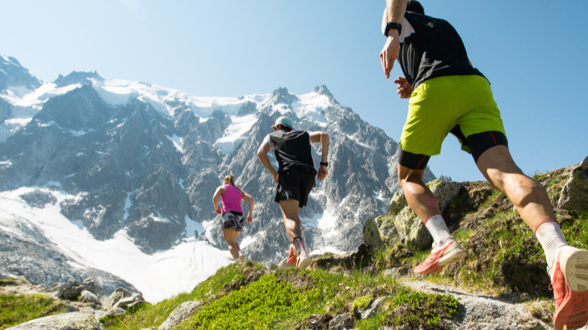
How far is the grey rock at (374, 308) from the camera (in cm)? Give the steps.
Opposite edges: (360, 318), (386, 296)
Actual span ≈ 36.9 cm
Apparent span = √((386 − 360)² + (318 − 296)²) = 34 px
Focal length ≈ 350 px
Distance from the camera = focal length × actual span ÷ apparent span = 350 × 36.9 ÷ 34 = 379.9 cm
